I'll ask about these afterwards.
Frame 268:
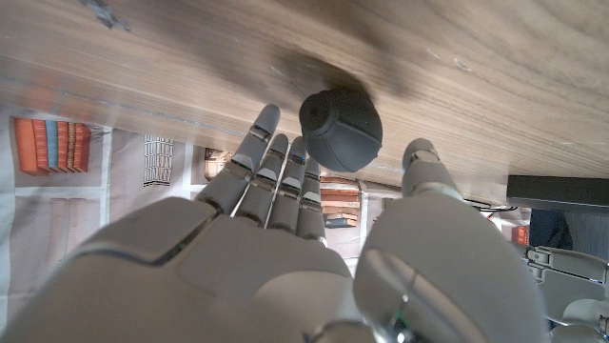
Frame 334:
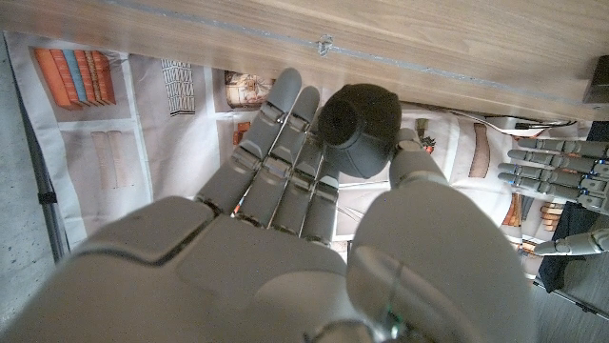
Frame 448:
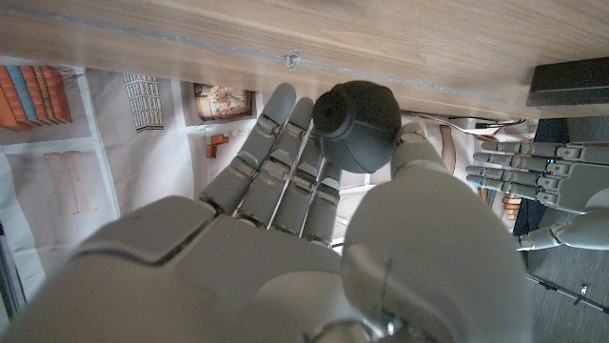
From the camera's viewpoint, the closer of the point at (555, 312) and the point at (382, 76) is the point at (382, 76).
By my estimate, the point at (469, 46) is 0.232 meters from the camera.
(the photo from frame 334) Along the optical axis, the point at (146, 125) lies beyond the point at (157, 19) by 0.241 meters.
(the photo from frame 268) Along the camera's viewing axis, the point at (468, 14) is 0.079 meters out.
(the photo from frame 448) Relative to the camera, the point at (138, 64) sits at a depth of 0.387 meters.
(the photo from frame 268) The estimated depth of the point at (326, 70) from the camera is 0.129 meters.
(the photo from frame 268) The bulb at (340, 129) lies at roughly 0.111 meters from the camera.
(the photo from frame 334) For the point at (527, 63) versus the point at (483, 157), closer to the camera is the point at (527, 63).
